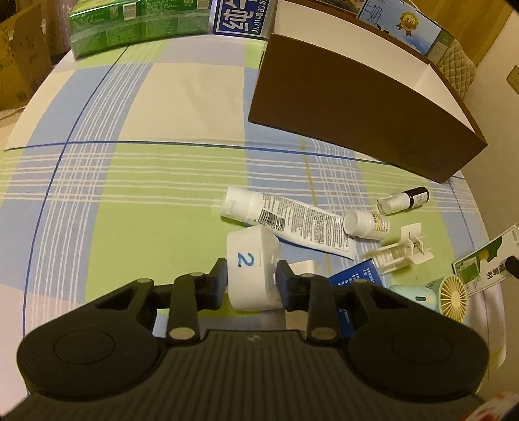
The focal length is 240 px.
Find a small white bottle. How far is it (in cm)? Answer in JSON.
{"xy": [364, 223], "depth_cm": 21.5}
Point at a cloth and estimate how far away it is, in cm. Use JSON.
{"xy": [129, 178], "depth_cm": 21.9}
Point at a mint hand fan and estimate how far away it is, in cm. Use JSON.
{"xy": [444, 295], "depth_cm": 18.6}
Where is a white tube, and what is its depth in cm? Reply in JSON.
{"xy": [292, 220], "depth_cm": 21.9}
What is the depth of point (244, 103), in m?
0.30
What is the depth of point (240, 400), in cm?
3.8
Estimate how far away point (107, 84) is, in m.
0.28
